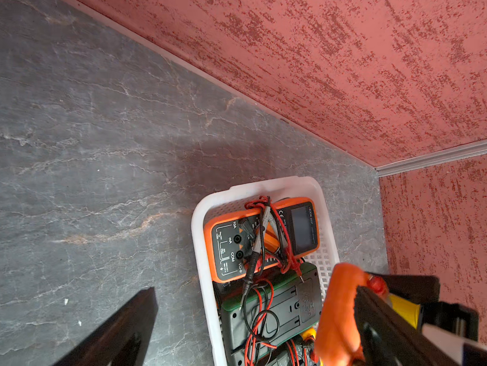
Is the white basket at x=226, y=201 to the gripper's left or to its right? left
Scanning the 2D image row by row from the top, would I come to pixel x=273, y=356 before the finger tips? nope
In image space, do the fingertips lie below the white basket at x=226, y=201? yep
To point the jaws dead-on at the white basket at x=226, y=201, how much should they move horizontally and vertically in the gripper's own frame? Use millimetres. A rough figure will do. left by 36 mm, down by 56 mm
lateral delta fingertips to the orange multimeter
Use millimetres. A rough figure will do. left by 29 mm
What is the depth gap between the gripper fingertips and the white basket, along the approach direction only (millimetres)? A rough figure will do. 168 mm
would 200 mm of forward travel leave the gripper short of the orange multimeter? nope
